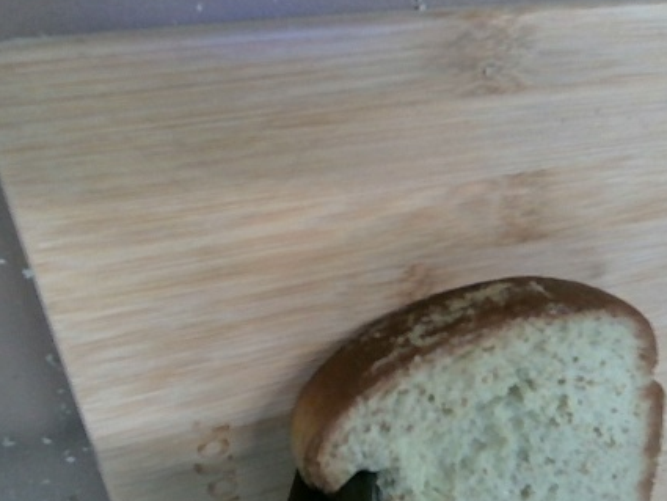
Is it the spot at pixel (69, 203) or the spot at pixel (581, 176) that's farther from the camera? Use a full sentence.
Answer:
Of the spot at pixel (69, 203) and the spot at pixel (581, 176), the one farther from the camera is the spot at pixel (581, 176).
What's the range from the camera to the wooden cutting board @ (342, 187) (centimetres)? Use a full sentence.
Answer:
The z-distance from the camera to the wooden cutting board @ (342, 187) is 13.2 centimetres.
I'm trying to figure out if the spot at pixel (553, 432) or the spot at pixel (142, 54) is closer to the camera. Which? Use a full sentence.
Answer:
Depth-wise, of the spot at pixel (553, 432) and the spot at pixel (142, 54), the nearer is the spot at pixel (142, 54).
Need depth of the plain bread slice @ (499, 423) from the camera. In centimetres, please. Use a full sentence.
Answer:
Measured from the camera, the plain bread slice @ (499, 423) is 14.9 centimetres away.
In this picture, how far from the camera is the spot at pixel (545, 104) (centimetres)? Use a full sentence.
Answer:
From the viewpoint of this photo, the spot at pixel (545, 104) is 13.8 centimetres away.
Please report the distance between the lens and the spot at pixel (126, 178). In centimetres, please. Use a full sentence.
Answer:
The spot at pixel (126, 178) has a depth from the camera of 11.9 centimetres.
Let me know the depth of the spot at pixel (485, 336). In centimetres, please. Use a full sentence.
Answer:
In this image, the depth of the spot at pixel (485, 336) is roughly 13.9 centimetres.
